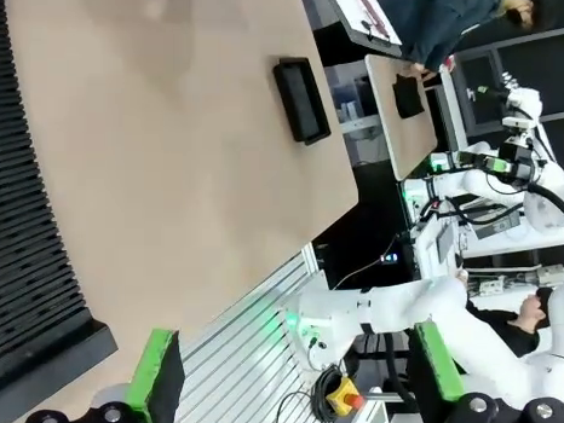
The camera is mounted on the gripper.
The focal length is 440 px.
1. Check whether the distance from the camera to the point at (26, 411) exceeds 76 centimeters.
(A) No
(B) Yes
A
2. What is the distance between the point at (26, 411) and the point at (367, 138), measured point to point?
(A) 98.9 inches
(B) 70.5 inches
A
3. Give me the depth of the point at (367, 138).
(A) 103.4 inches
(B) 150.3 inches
A
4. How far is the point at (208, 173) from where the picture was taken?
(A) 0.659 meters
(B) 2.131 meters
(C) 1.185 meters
A
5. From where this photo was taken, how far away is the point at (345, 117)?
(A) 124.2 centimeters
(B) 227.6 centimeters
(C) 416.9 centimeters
B
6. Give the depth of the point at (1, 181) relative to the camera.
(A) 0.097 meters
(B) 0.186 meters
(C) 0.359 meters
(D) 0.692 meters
C
